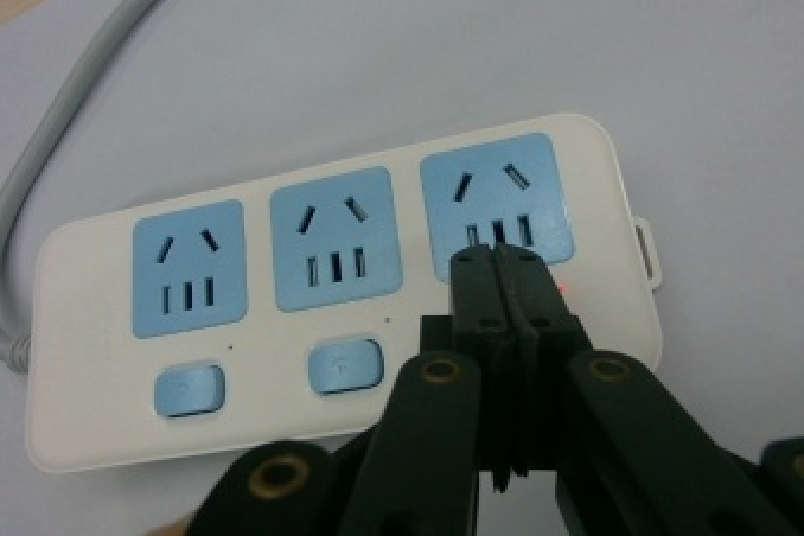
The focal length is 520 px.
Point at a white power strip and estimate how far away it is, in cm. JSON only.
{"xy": [302, 288], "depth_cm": 13.2}
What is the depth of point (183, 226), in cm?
14.3
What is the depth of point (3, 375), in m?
0.177
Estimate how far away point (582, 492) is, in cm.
7.0
